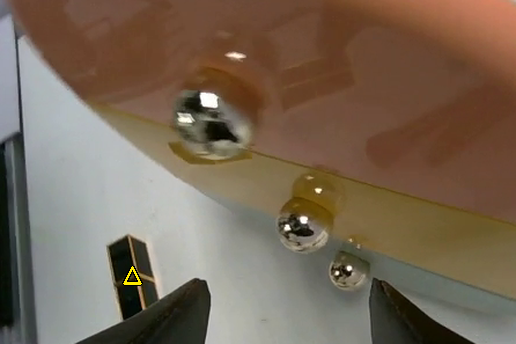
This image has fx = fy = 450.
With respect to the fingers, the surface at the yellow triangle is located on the left.
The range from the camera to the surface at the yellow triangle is 35 centimetres.
